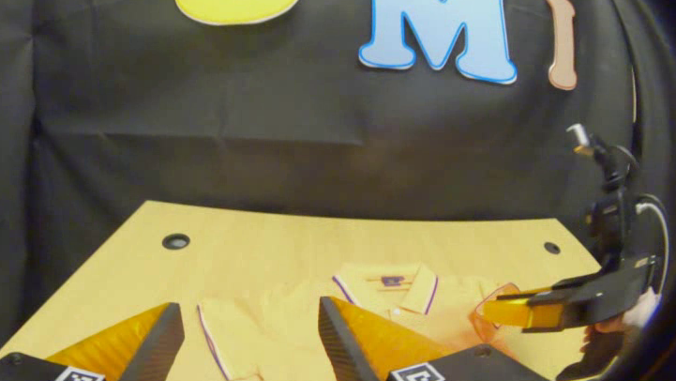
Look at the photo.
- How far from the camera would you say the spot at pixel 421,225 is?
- 28.1 in
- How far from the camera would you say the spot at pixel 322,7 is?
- 22.7 in
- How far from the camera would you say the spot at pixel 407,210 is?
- 29.1 in
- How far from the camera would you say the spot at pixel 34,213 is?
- 22.3 in
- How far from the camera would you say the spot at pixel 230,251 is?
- 20.9 in
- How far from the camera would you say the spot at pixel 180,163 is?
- 25.3 in
